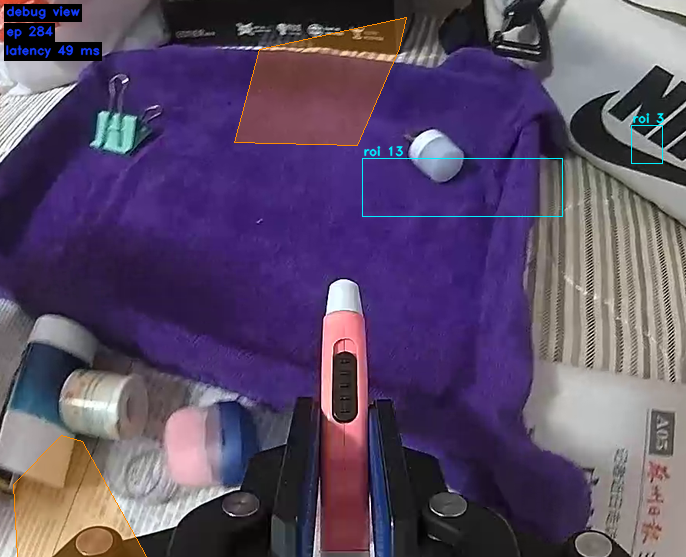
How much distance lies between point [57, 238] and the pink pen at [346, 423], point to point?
About 244 mm
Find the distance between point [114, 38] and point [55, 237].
About 220 mm
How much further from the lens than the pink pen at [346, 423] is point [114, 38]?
About 249 mm
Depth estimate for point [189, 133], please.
About 301 mm
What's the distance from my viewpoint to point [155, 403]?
About 201 mm
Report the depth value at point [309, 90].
About 296 mm
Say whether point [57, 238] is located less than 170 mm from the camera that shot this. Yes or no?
No
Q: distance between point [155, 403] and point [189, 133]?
About 188 mm
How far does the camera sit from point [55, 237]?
About 260 mm
